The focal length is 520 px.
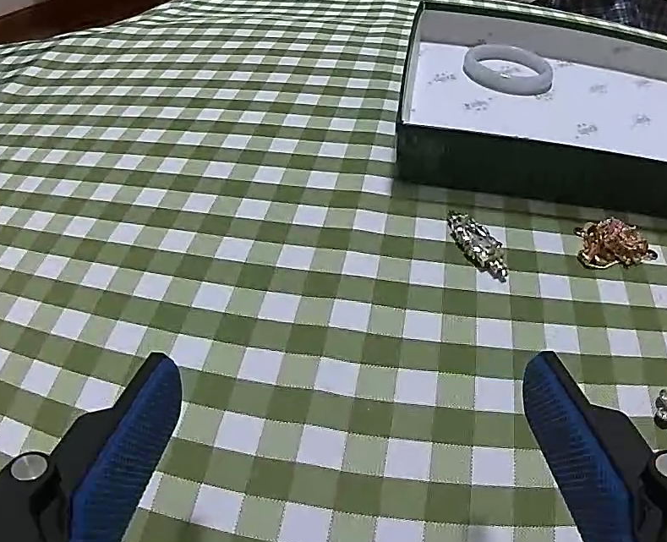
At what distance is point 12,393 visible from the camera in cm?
17.9

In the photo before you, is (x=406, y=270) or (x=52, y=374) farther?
(x=406, y=270)

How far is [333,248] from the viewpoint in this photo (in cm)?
23.7

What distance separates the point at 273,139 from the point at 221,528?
0.717ft

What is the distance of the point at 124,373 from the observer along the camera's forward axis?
190 millimetres

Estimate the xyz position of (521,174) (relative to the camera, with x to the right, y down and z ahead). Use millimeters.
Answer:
(95, -48, 250)

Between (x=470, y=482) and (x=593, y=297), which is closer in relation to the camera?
(x=470, y=482)

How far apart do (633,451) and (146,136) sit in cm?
30.8

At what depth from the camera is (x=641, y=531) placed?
6.3 centimetres

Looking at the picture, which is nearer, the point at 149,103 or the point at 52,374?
the point at 52,374

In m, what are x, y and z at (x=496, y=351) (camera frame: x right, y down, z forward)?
(0.063, 0.032, 0.196)

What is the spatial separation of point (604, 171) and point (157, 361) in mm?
227

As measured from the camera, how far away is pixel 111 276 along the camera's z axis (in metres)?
0.225

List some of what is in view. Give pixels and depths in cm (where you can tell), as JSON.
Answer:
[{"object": "green checked cloth", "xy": [184, 205], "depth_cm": 26.0}, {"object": "green box tray", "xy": [623, 192], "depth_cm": 24.3}, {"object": "pale jade bangle", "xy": [509, 69]}]

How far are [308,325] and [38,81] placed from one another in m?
0.345

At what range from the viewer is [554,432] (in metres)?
0.097

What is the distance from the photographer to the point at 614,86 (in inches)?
14.12

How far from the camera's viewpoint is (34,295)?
0.216 metres
